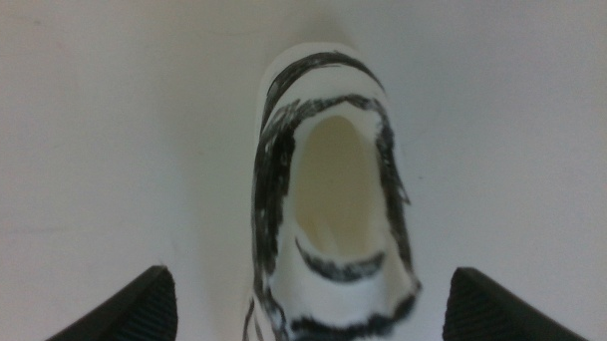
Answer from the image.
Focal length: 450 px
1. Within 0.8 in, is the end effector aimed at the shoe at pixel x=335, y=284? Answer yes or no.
Yes.
